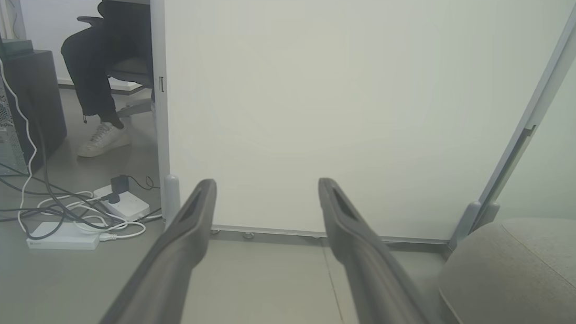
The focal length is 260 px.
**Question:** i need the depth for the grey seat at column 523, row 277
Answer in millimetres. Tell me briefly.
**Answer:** Its depth is about 461 mm.

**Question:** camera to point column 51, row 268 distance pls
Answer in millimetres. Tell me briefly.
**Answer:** Depth: 629 mm.

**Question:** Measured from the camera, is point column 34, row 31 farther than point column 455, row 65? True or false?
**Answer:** true

